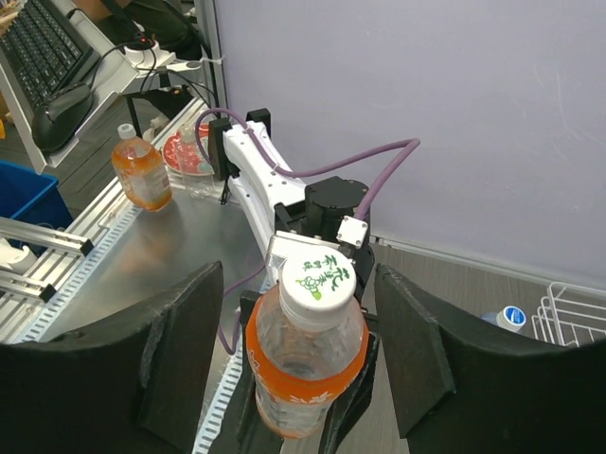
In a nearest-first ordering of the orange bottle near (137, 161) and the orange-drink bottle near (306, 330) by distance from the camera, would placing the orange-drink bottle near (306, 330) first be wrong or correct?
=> correct
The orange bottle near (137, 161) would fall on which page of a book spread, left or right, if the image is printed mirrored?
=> right
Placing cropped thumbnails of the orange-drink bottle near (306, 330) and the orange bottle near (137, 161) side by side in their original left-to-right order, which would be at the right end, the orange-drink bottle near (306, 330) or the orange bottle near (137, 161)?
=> the orange-drink bottle
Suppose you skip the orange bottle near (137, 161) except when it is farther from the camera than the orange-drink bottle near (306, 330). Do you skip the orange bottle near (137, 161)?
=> no
